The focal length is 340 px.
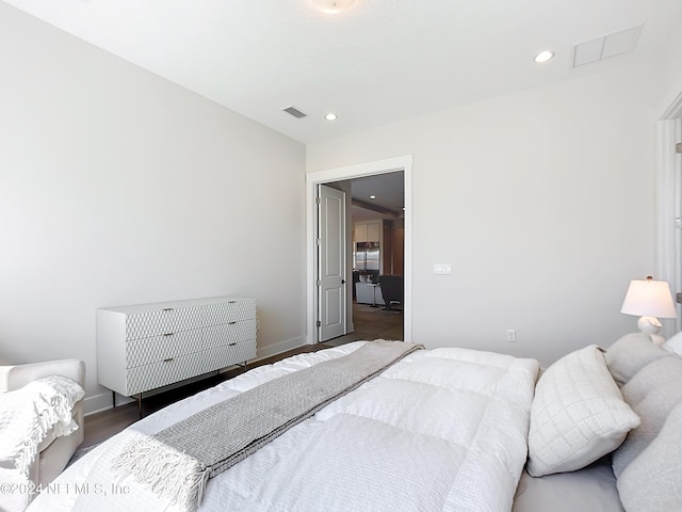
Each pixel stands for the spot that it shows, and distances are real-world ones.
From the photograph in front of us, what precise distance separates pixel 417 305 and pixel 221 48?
3091 millimetres

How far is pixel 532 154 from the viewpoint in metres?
3.33

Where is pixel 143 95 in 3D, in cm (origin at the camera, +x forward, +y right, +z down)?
(300, -172, -140)

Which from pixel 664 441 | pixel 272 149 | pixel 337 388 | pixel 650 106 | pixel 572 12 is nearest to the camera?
pixel 664 441

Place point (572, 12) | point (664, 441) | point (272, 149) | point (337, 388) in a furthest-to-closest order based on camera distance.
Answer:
1. point (272, 149)
2. point (572, 12)
3. point (337, 388)
4. point (664, 441)

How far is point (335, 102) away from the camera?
11.8 feet

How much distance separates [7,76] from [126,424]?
251 cm

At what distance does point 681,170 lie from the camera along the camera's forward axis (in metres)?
2.65

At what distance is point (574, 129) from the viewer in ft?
10.3

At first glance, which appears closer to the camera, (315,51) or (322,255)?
(315,51)

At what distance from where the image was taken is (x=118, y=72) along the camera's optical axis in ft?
9.30

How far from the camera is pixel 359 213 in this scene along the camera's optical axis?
36.7 feet

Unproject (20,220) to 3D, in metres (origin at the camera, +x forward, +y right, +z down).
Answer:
(2.33, -2.16, -0.24)

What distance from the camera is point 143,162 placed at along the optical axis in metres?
3.01

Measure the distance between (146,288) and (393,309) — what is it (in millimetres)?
6196

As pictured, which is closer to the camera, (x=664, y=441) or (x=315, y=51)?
(x=664, y=441)

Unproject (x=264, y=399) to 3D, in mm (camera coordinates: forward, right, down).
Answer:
(1336, -295, 555)

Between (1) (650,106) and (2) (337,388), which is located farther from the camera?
(1) (650,106)

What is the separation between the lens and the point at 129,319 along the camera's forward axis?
250cm

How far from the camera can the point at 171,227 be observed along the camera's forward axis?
321cm

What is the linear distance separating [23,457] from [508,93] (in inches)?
171

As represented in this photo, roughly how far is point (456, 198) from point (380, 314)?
4387 mm

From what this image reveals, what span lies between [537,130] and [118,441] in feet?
12.6
